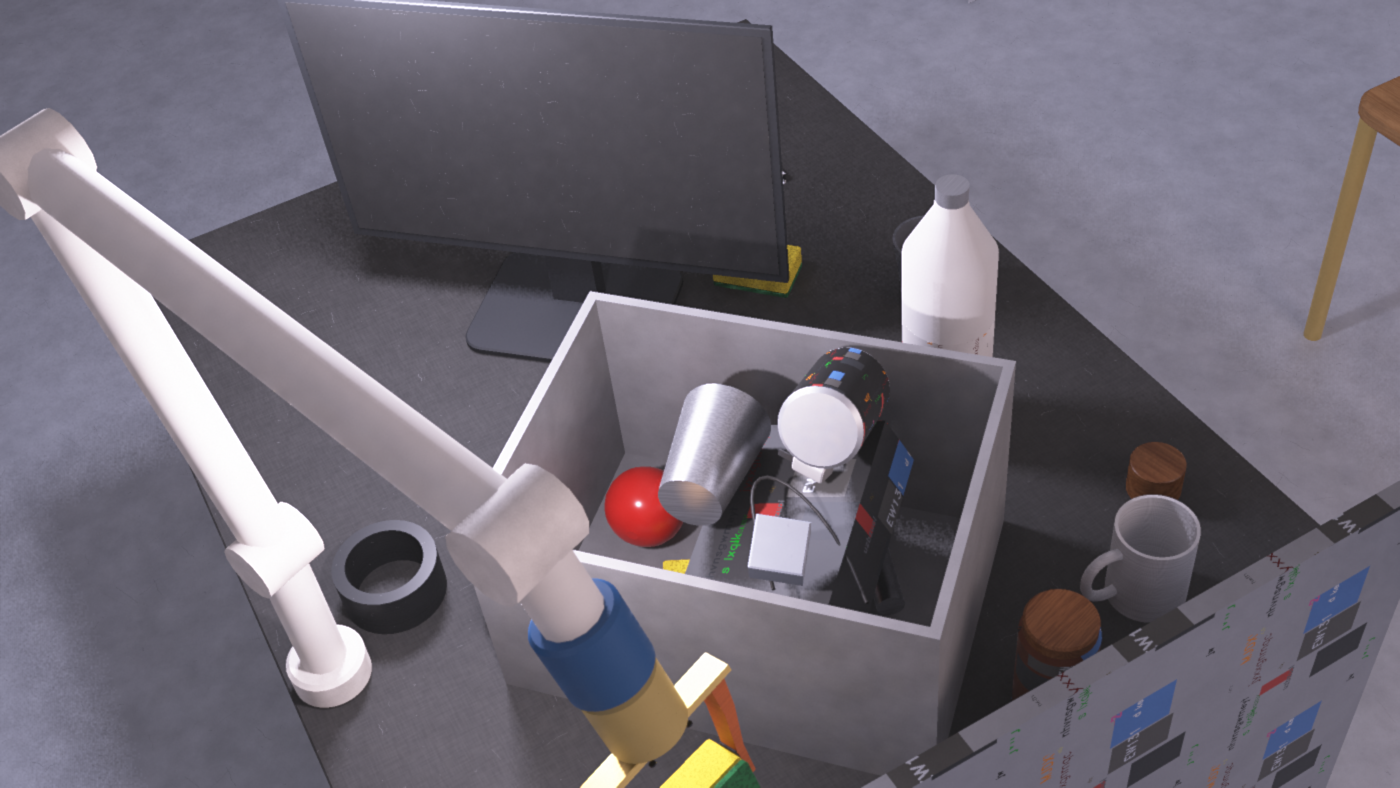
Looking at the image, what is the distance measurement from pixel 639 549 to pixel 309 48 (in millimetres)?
611

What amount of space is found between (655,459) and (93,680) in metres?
1.13

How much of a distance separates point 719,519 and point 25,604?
144.6 centimetres

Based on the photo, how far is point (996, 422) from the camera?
129.7cm

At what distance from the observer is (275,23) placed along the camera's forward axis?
3.46m

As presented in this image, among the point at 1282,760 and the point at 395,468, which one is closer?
the point at 395,468

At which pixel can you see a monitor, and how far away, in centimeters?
(551, 148), 159.0 centimeters

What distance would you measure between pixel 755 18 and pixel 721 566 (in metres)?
2.16

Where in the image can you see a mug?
[1143, 575]

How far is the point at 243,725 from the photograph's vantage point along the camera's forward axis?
218.5 centimetres

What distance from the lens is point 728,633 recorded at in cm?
124.2

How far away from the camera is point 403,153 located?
1.65 m

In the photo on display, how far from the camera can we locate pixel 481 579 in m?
0.87

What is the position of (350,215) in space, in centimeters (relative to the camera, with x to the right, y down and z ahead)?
(-39.3, -20.1, 174.4)

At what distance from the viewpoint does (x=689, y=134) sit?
152.8cm

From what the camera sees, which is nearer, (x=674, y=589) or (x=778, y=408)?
(x=674, y=589)

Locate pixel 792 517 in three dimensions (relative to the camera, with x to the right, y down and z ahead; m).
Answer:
(0.081, 0.108, 1.358)

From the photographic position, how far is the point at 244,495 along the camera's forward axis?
4.111ft

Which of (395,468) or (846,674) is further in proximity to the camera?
(846,674)
